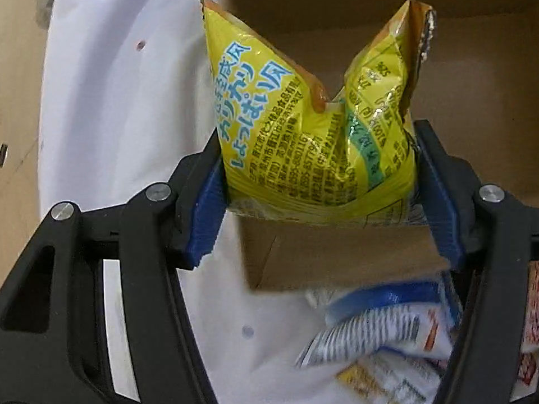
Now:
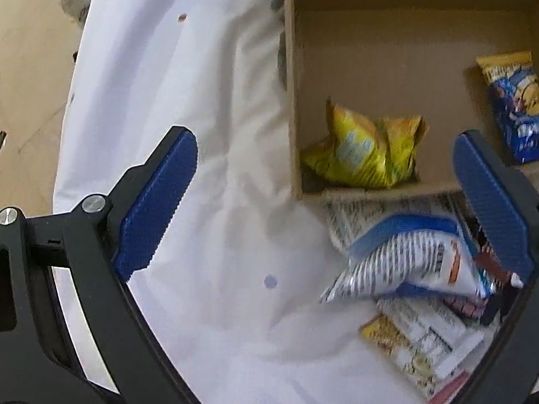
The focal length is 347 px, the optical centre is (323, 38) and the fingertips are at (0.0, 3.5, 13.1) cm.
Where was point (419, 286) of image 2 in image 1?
[394, 349]
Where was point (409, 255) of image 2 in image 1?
[382, 331]
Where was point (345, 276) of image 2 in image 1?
[319, 343]
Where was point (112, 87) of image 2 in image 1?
[77, 128]
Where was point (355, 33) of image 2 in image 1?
[327, 58]
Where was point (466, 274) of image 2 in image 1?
[443, 342]
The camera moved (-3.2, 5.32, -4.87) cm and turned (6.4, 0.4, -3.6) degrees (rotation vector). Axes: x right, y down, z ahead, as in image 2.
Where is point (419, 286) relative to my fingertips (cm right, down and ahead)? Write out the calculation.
In image 1: (394, 349)
Lens distortion: too large to triangulate
Depth ≈ 17.4 cm
Right of the camera ≈ 6.1 cm
Down from the camera ≈ 16.0 cm
Offset = (right, down, depth) - fingertips = (6.1, 16.0, 17.4) - (0.0, 3.5, 13.1) = (6.1, 12.5, 4.3) cm
Would the fingertips close on that exact spot? no
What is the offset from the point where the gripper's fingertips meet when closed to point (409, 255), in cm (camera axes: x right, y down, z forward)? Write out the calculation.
In image 1: (382, 331)
Lens distortion: too large to triangulate
Depth ≈ 17.5 cm
Right of the camera ≈ 5.2 cm
Down from the camera ≈ 13.2 cm
Offset = (right, down, depth) - fingertips = (5.2, 13.2, 17.5) - (0.0, 3.5, 13.1) = (5.2, 9.7, 4.4) cm
Would the fingertips close on that exact spot? no
